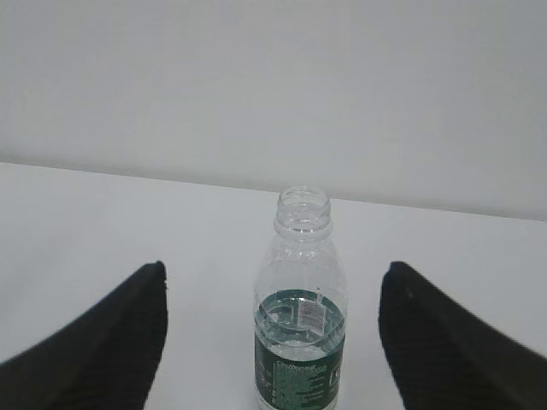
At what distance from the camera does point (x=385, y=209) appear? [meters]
About 0.535 meters.
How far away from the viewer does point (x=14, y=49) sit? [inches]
Roughly 22.0 inches.
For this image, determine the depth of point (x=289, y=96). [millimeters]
About 521 millimeters from the camera.
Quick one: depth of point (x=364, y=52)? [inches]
Estimated at 18.8 inches.
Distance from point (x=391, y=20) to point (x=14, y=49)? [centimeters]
Straight line: 48.0 centimeters.
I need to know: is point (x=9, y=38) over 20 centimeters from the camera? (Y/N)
Y
